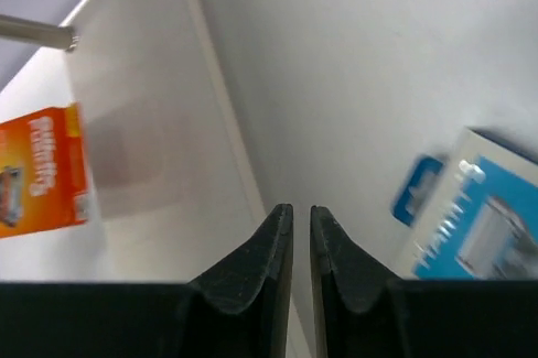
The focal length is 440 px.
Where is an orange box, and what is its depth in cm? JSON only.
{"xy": [19, 171], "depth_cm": 37.5}
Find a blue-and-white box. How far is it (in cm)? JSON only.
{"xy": [501, 217], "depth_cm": 25.0}
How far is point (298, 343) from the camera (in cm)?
30.7
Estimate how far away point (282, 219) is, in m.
0.124
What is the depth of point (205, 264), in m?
0.348
